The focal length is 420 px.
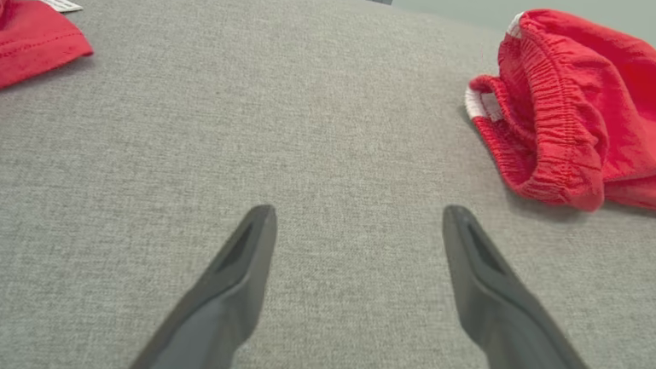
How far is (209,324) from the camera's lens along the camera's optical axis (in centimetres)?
7.1

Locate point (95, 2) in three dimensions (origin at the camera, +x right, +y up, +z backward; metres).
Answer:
(-0.154, 0.121, -0.280)

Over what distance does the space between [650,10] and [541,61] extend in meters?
0.78

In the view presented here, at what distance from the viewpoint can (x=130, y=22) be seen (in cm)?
27.0

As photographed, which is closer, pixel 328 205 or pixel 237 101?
pixel 328 205

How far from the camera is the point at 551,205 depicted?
0.23 meters

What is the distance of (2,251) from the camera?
0.15m

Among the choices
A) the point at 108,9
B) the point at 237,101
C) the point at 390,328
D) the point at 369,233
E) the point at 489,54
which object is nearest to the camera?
the point at 390,328

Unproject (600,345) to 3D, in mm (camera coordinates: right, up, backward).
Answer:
(123, -73, -177)

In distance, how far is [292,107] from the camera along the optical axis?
0.24 metres

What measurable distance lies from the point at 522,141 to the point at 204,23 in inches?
8.68

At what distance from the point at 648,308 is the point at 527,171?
0.299ft

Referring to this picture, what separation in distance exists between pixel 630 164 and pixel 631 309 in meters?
0.08

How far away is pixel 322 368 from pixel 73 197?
4.82 inches

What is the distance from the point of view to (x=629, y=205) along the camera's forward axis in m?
0.24

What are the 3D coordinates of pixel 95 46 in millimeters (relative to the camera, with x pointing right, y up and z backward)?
(-133, 80, -243)

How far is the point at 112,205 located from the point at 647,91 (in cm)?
31.5

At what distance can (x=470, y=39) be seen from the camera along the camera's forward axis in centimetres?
37.3

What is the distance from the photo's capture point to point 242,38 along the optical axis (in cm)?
28.2

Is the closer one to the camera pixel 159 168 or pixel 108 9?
pixel 159 168

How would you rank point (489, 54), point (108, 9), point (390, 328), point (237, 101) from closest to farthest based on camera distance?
point (390, 328)
point (237, 101)
point (108, 9)
point (489, 54)

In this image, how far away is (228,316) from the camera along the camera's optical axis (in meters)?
0.07

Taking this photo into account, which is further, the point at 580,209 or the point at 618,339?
the point at 580,209
